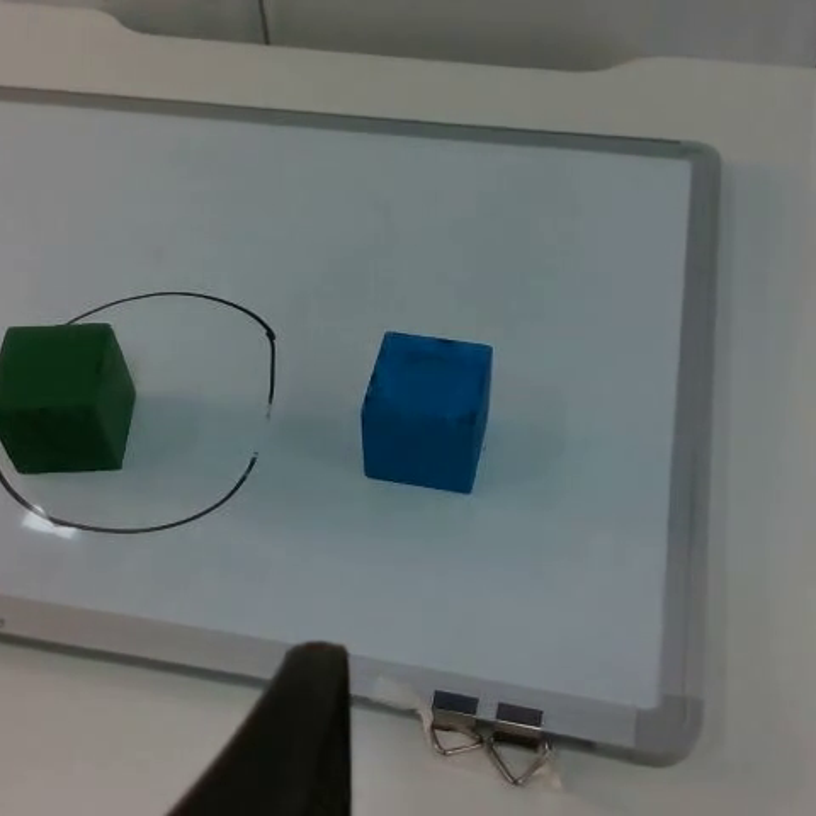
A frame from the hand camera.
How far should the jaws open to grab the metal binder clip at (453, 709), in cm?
1.8 centimeters
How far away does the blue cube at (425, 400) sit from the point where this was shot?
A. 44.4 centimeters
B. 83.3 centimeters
A
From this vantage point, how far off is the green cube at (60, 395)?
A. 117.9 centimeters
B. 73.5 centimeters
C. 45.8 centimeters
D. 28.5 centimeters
C
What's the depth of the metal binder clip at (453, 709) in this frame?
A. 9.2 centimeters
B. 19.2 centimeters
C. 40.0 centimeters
C
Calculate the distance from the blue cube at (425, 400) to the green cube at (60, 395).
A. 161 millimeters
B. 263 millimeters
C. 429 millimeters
A
